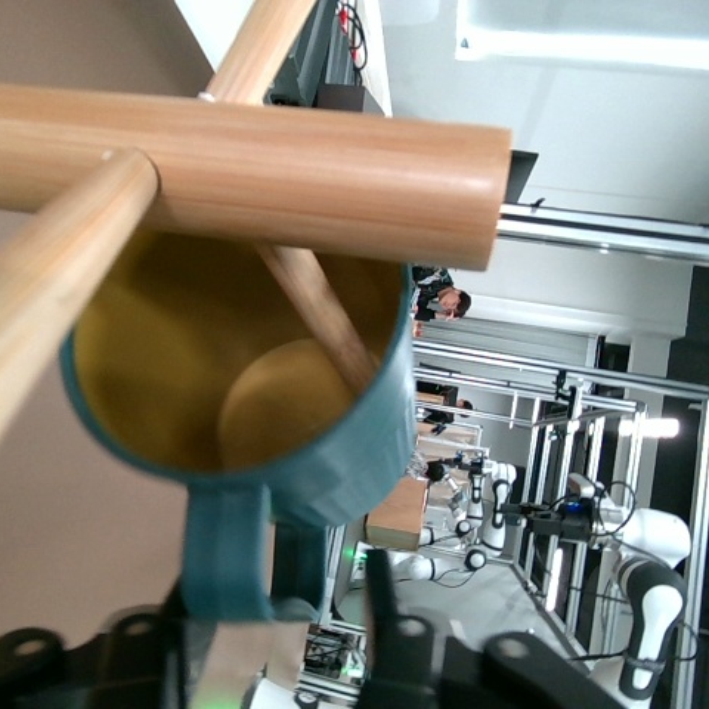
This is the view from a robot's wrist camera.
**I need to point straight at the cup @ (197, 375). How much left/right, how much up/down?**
1.0 inches to the left / 2.3 inches up

